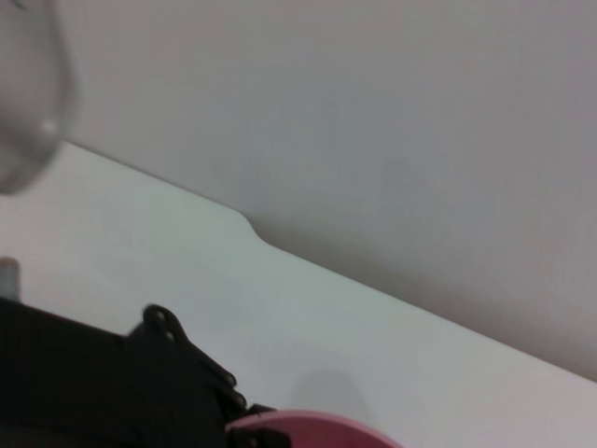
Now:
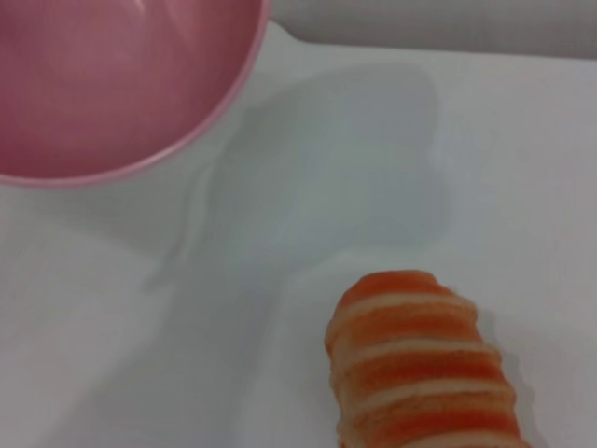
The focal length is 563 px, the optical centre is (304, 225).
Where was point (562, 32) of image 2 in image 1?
[445, 292]
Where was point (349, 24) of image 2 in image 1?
[296, 234]
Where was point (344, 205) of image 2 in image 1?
[267, 390]
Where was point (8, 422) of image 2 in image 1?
out of view
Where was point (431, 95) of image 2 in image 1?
[348, 315]
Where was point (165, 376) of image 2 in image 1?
out of view
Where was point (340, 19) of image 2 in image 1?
[291, 228]
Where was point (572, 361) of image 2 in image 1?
out of view
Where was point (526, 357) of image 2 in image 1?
out of view
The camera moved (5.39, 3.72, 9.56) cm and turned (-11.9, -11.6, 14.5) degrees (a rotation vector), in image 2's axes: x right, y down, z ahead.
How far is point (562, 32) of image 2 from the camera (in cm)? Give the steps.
In image 1: (445, 292)
Lens distortion: small
Without the rotation = (445, 292) rotated by (11.9, 11.6, -14.5) degrees = (573, 120)
Parallax in y = 120 − 32 = 88 px
Pixels from centre = 120 − 225 = -105 px
Depth = (focal length × move down − pixels from centre × move ahead) / parallax = (563 × 3.72 − (-105) × 9.56) / 88 = (2094.36 − (-1003.8)) / 88 = 3098.16 / 88 = 35.2 cm
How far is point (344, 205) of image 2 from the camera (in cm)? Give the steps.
In image 1: (267, 390)
Lens distortion: small
Without the rotation = (267, 390) rotated by (11.9, 11.6, -14.5) degrees = (407, 260)
Parallax in x = 407 − 344 = 63 px
Pixels from centre = 407 − 304 = 103 px
Depth = (focal length × move right − pixels from centre × move ahead) / parallax = (563 × 5.39 − 103 × 9.56) / 63 = (3034.57 − 984.68) / 63 = 2049.89 / 63 = 32.5 cm
